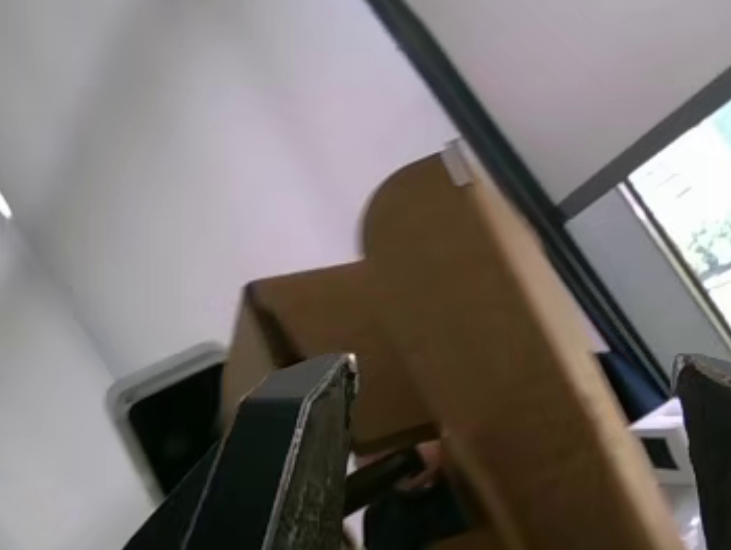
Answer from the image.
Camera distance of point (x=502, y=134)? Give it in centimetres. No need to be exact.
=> About 108 cm.
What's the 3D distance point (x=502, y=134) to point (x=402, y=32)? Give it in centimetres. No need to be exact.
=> About 21 cm.
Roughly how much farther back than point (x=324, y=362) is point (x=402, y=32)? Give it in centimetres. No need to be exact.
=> About 105 cm.
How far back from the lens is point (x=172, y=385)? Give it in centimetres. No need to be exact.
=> About 25 cm.
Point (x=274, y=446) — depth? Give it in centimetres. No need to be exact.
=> About 8 cm.
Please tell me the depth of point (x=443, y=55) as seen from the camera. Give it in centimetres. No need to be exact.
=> About 111 cm.
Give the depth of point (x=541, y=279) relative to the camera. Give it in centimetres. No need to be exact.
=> About 12 cm.
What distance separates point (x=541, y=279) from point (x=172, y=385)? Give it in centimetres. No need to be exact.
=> About 16 cm.
